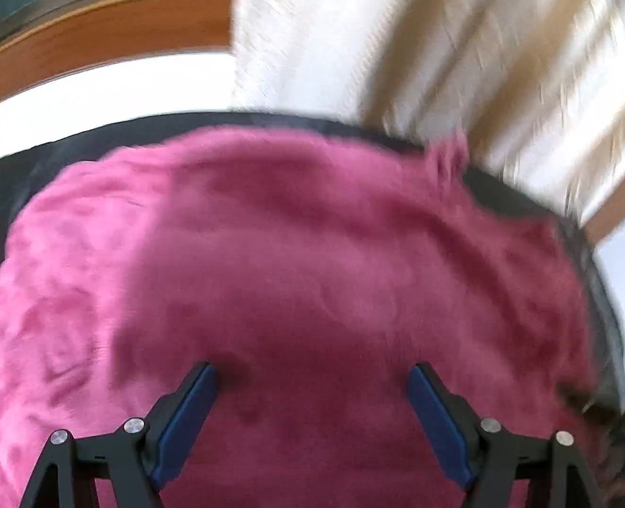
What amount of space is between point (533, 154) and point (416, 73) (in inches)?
11.05

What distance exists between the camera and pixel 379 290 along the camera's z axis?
136 millimetres

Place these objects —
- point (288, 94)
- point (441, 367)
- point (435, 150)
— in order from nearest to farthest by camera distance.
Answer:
point (441, 367) < point (435, 150) < point (288, 94)

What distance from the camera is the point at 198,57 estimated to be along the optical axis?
0.328m

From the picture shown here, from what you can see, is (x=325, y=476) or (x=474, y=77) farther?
(x=474, y=77)

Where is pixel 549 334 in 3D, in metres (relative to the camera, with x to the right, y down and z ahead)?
(0.178, 0.054, 0.158)

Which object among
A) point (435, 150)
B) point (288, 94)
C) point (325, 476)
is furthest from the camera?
point (288, 94)

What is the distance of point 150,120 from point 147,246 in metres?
0.224

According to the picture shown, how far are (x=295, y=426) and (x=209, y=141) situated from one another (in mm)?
168

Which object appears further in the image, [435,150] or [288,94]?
[288,94]

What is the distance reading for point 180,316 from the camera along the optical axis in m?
0.116

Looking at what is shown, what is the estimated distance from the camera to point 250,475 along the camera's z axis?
0.284ft

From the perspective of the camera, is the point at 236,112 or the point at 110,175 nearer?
the point at 110,175

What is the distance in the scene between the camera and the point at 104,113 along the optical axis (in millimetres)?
301

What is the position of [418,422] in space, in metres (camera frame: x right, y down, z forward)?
(0.047, 0.074, 0.107)

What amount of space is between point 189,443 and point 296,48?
0.317 m

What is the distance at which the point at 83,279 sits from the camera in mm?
119

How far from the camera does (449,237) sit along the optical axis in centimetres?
16.1

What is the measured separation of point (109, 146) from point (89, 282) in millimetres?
200

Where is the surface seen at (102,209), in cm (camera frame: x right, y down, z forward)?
(-12.9, -3.1, 14.4)

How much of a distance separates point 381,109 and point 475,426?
1.119ft

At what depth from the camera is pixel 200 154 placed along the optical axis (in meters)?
0.166

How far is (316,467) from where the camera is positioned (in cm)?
9.3
